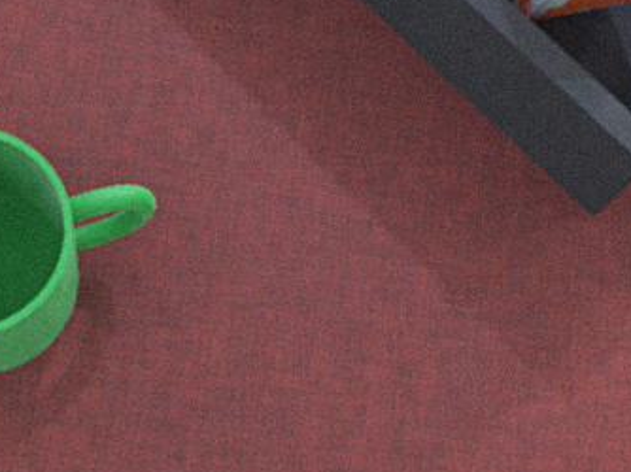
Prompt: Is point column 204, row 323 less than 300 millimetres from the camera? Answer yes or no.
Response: no

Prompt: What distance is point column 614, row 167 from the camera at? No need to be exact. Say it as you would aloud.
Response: six hundred forty-one millimetres

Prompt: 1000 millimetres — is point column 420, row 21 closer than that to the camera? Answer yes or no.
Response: yes

